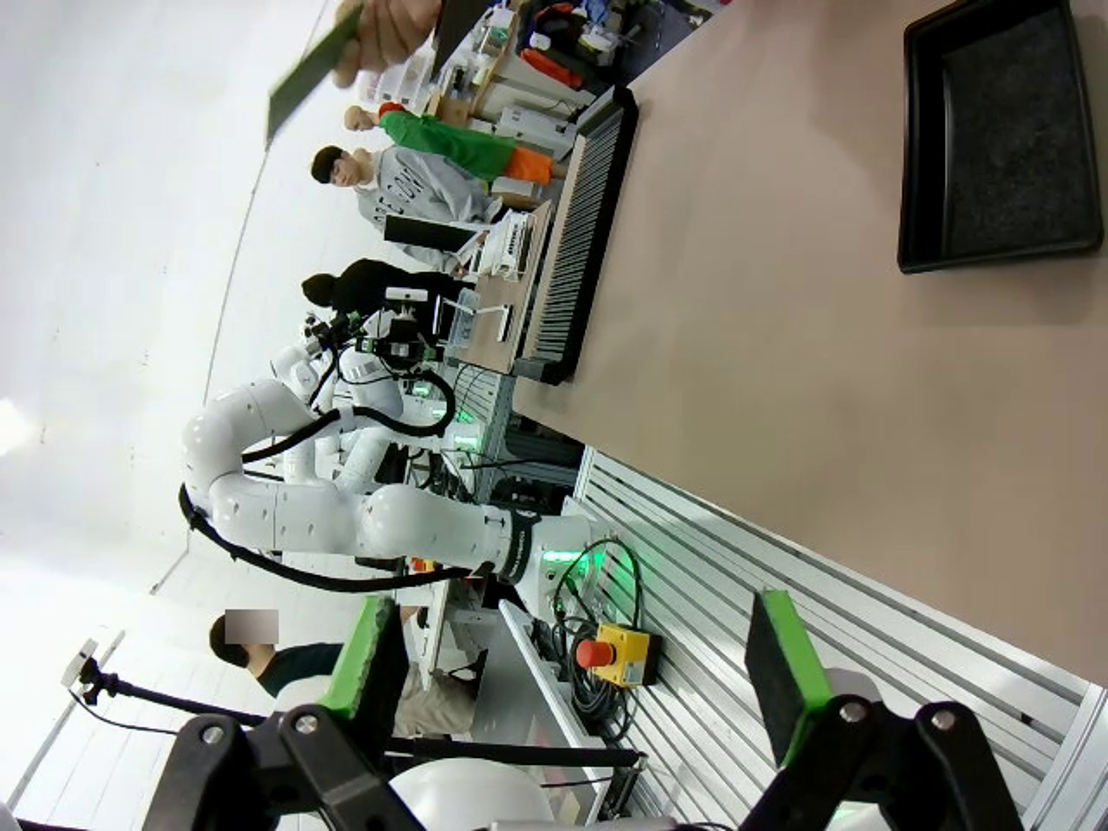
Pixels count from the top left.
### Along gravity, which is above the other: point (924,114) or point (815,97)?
point (924,114)

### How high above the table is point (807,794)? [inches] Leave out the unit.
8.8

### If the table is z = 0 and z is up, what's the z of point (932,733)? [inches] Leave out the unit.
7.9

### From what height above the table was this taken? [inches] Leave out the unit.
11.7

